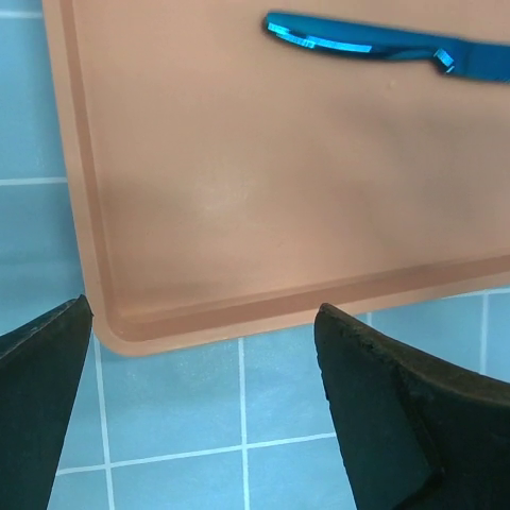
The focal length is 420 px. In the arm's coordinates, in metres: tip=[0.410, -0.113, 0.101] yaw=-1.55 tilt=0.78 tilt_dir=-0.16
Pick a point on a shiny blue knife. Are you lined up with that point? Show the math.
Shiny blue knife: pixel (459, 57)
Spot straight below the gripper: (179, 280)
Offset right in the image ~ 0.150 m
Offset up in the image ~ 0.119 m
Image right, in the arm's axes = (cos(yaw), sin(yaw)) = (cos(-1.55), sin(-1.55)) = (0.021, -1.000)
Image up, in the arm's axes = (-sin(yaw), cos(yaw)) = (1.000, 0.021)
Move = offset right * image right + offset up * image up = 0.150 * (0.021, -1.000) + 0.119 * (1.000, 0.021) = (0.122, -0.148) m
New position = tip + move = (0.410, -0.113) + (0.122, -0.148) = (0.532, -0.261) m
Length of the move = sqrt(0.122**2 + (-0.148)**2) = 0.192 m
Lined up (within 0.02 m)? 0.192 >= 0.02, so no
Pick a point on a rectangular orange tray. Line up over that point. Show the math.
Rectangular orange tray: pixel (258, 180)
Spot straight below the gripper: (179, 280)
Offset right in the image ~ 0.041 m
Offset up in the image ~ 0.052 m
Image right, in the arm's axes = (cos(yaw), sin(yaw)) = (cos(-1.55), sin(-1.55)) = (0.021, -1.000)
Image up, in the arm's axes = (-sin(yaw), cos(yaw)) = (1.000, 0.021)
Move = offset right * image right + offset up * image up = 0.041 * (0.021, -1.000) + 0.052 * (1.000, 0.021) = (0.053, -0.040) m
New position = tip + move = (0.410, -0.113) + (0.053, -0.040) = (0.463, -0.153) m
Length of the move = sqrt(0.053**2 + (-0.040)**2) = 0.066 m
Lined up before moving (within 0.02 m)? 0.066 >= 0.02, so no
